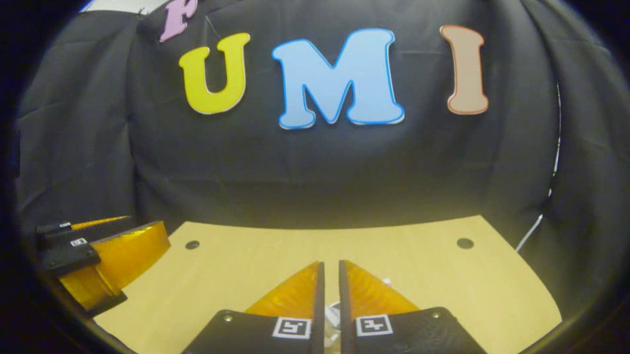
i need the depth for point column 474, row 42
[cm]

35.0 centimetres

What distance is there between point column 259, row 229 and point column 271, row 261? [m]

0.186 metres

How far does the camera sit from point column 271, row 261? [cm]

51.4 centimetres

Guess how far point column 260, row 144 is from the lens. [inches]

23.6 inches

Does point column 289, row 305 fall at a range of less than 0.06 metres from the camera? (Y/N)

N

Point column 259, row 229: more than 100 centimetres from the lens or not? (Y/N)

N

